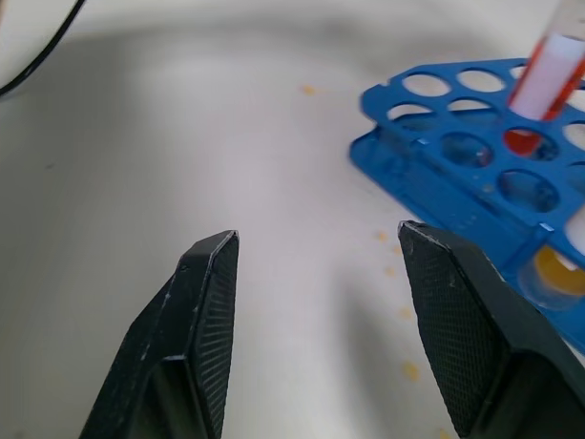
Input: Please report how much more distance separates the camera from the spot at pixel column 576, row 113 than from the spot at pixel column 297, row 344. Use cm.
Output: about 5.1 cm
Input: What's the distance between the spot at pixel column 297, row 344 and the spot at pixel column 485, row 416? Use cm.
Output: about 11.7 cm
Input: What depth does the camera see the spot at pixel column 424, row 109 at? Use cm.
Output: about 23.4 cm
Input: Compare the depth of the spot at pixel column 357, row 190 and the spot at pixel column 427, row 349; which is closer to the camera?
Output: the spot at pixel column 427, row 349
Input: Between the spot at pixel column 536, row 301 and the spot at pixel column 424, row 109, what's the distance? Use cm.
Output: about 12.5 cm
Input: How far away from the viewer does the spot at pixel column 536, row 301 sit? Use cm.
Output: about 19.2 cm
